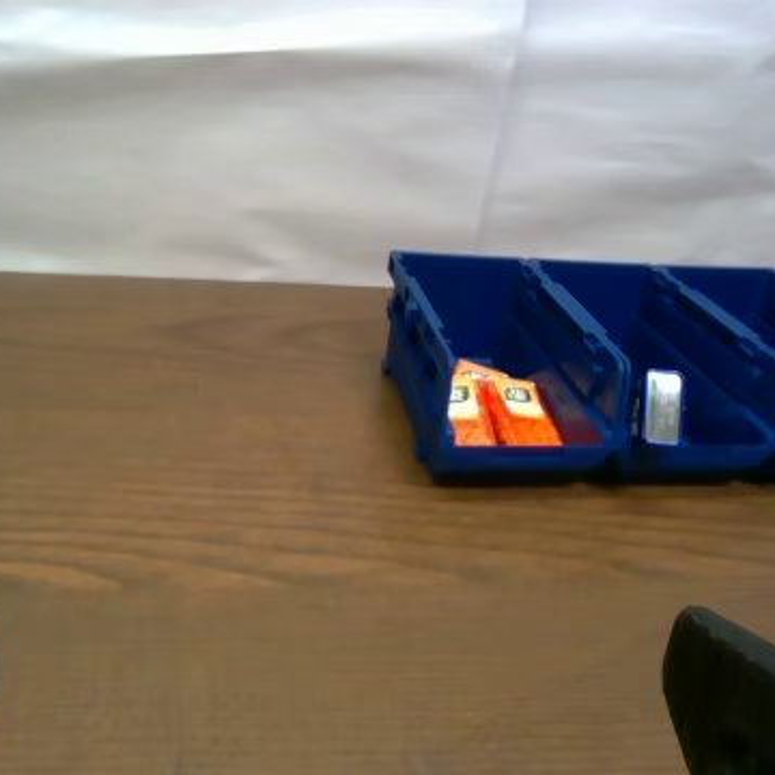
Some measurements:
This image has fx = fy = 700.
* **distance from fingertips to the blue box near column 575, row 323 (centimetres):** 34.9
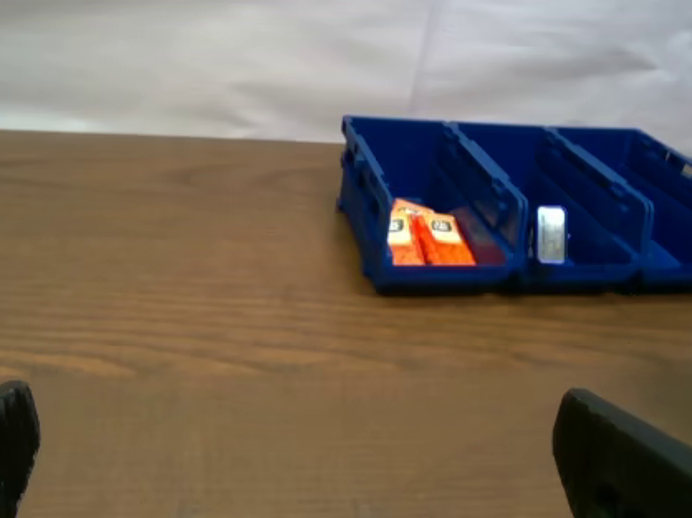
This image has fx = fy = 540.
* **distance from fingertips to the blue tray near column 485, row 171 (centimetres):** 35.0
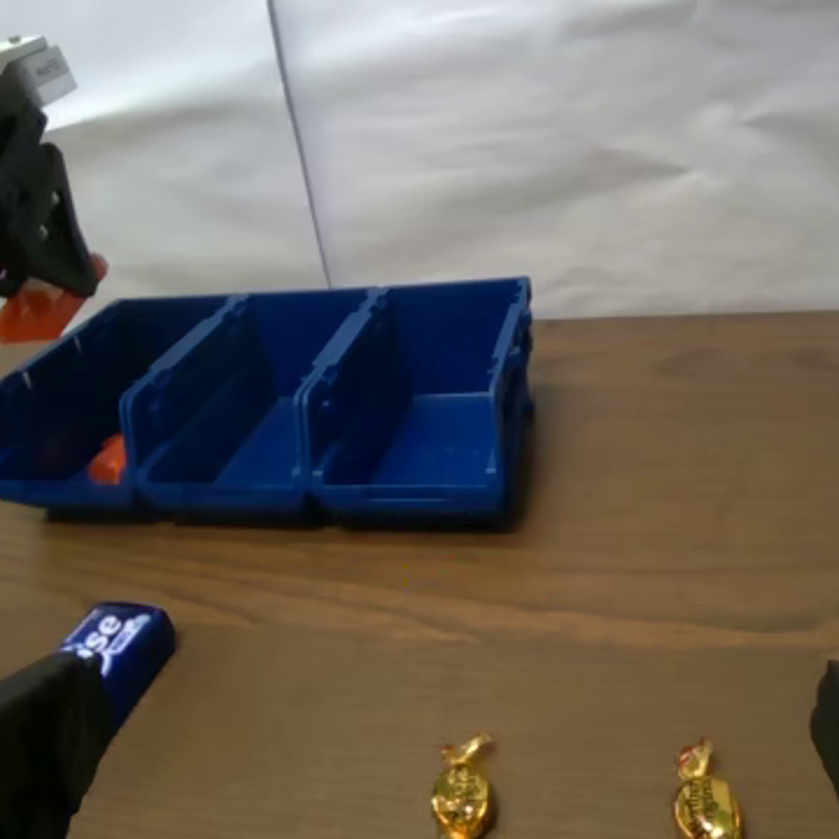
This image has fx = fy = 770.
* **distance from fingertips to the gold candy near column 460, row 791 (centimetres):** 18.7
